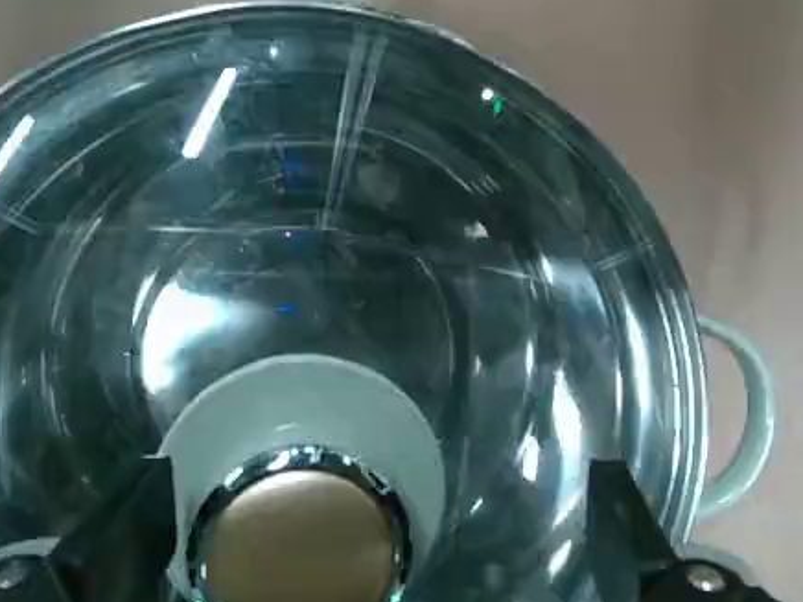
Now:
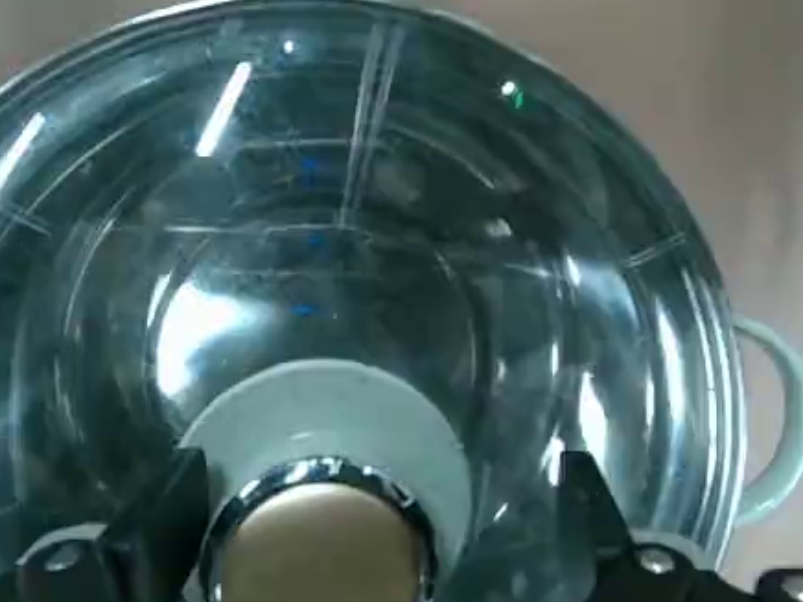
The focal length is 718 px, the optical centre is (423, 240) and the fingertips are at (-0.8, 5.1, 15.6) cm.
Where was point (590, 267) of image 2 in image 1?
[563, 269]
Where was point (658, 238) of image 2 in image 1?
[627, 242]
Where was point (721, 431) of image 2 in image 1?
[684, 427]
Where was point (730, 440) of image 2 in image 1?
[693, 436]
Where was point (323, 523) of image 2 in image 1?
[305, 508]
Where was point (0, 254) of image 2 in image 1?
out of view
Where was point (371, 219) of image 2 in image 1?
[352, 221]
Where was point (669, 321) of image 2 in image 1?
[637, 321]
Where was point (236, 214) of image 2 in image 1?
[221, 215]
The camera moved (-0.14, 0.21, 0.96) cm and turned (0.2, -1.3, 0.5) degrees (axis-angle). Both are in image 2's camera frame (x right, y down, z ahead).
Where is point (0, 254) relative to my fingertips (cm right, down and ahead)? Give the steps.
Same point in image 1: out of view, so can't triangulate
Estimated depth ≈ 18.8 cm
Right of the camera = (x - centre x) * depth / focal length = (0 - 423) * 18.8 / 718 = -11.1 cm
Down from the camera = (y - centre y) * depth / focal length = (254 - 240) * 18.8 / 718 = 0.4 cm
Offset = (right, down, depth) - fingertips = (-11.1, 0.4, 18.8) - (-0.8, 5.1, 15.6) = (-10.3, -4.7, 3.2) cm
Between the fingers? no
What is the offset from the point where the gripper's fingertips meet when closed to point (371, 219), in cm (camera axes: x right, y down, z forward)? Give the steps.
Same point in image 1: (352, 221)
Lens distortion: small
Without the rotation = (352, 221) rotated by (-0.2, 1.3, -0.5) degrees = (368, 224)
Disparity in y = 224 - 219 = 5 px, too small to triangulate
Estimated depth ≈ 22.7 cm
Right of the camera = (x - centre x) * depth / focal length = (371 - 423) * 22.7 / 718 = -1.6 cm
Down from the camera = (y - centre y) * depth / focal length = (219 - 240) * 22.7 / 718 = -0.7 cm
Offset = (right, down, depth) - fingertips = (-1.6, -0.7, 22.7) - (-0.8, 5.1, 15.6) = (-0.8, -5.8, 7.1) cm
Between the fingers? no
